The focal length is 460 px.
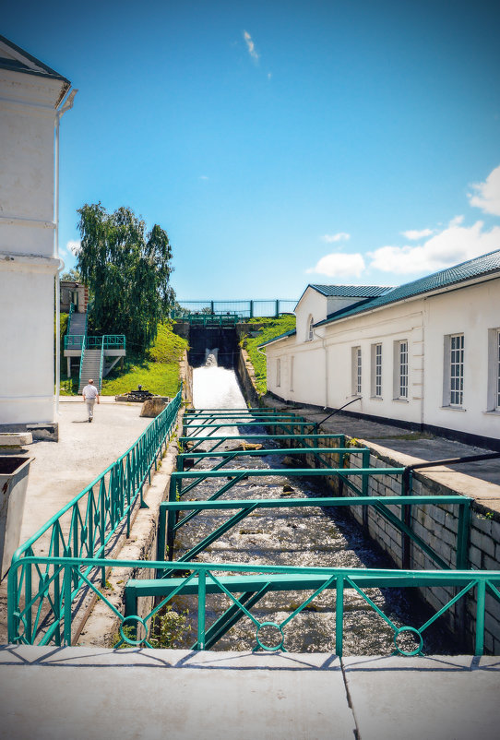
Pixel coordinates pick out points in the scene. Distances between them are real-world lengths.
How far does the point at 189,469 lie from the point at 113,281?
19.8m

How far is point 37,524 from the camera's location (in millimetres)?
5359

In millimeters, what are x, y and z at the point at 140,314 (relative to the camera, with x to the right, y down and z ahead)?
(-7335, -3745, 30938)

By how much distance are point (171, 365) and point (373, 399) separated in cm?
1929

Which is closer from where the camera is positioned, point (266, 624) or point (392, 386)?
point (266, 624)

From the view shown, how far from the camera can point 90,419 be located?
49.9ft

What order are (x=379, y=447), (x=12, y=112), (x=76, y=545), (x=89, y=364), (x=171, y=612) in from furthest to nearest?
(x=89, y=364) > (x=12, y=112) > (x=379, y=447) > (x=171, y=612) > (x=76, y=545)

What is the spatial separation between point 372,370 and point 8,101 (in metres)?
11.6

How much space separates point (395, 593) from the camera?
21.8 ft

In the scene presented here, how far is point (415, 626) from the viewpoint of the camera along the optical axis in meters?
5.86

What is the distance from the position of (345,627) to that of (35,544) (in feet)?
12.6

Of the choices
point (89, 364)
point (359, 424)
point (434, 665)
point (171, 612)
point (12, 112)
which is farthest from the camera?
point (89, 364)

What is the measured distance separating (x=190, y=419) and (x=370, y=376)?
6378mm

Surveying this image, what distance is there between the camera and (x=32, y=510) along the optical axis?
5.91 meters

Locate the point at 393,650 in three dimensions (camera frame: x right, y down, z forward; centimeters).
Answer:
(165, 322, 530)

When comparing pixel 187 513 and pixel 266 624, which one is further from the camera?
pixel 187 513

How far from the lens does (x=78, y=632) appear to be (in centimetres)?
343

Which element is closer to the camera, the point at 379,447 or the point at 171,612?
the point at 171,612

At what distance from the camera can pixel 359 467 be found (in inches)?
374

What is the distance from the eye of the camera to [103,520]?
5.03m

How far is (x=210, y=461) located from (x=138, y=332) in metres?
17.7

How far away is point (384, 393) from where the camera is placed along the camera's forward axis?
13117mm

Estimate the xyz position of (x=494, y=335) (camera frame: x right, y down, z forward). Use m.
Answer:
(4.68, -0.66, 8.80)
